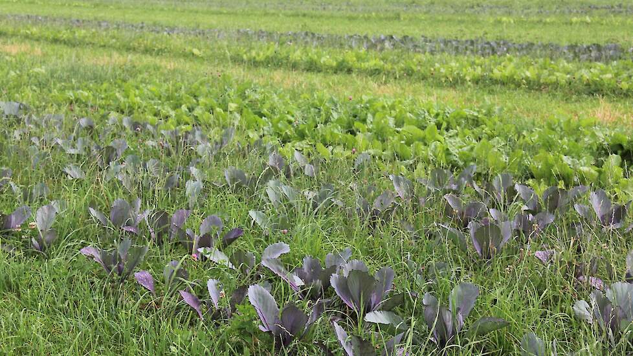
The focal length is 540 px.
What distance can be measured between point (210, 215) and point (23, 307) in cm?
95

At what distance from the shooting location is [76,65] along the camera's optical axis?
30.0 feet

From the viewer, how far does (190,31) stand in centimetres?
1659

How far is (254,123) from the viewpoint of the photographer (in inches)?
225

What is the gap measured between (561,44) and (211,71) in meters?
9.28

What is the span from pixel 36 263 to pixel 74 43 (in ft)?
43.4

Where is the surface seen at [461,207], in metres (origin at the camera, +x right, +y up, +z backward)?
(0.83, -0.17, -3.10)

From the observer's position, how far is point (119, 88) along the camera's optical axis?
7.47 m

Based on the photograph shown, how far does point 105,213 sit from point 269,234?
3.68 feet

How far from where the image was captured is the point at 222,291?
235 centimetres

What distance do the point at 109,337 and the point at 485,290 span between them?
1676mm

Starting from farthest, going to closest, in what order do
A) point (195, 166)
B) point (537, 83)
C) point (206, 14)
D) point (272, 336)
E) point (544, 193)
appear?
point (206, 14), point (537, 83), point (195, 166), point (544, 193), point (272, 336)

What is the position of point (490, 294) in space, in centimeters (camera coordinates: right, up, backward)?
(74, -50, -230)

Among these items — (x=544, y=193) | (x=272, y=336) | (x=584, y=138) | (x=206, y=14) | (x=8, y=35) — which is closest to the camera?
(x=272, y=336)

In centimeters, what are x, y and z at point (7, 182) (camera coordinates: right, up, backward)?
(-205, -3, -358)

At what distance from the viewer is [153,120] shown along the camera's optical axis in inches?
217

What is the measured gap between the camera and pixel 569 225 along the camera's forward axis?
3031 millimetres

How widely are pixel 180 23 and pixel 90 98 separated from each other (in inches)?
573

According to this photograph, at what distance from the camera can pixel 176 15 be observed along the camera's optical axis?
24.0m

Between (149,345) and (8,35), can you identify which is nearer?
(149,345)

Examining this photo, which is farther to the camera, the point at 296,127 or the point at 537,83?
the point at 537,83

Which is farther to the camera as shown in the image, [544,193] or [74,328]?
[544,193]

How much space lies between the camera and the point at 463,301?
2.15m
